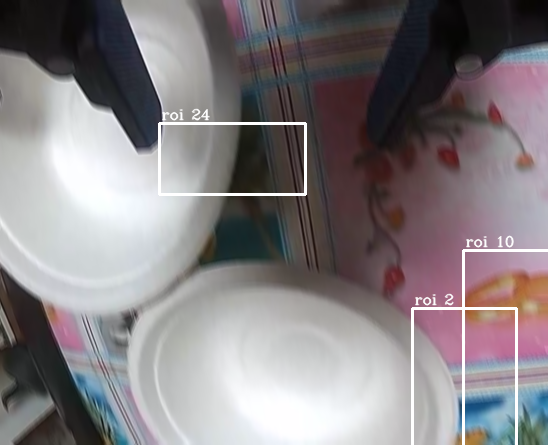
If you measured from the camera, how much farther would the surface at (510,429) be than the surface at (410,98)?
6.4 centimetres.
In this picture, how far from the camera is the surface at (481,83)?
12.1 centimetres.
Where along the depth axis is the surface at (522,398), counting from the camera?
14.4 centimetres.
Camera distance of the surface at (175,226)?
12.7 centimetres.
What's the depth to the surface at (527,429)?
14.7 centimetres.
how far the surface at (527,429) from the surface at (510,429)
1.0 centimetres.
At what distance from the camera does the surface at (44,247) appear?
15.0 centimetres.
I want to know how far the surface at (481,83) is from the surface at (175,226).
12.3 centimetres.
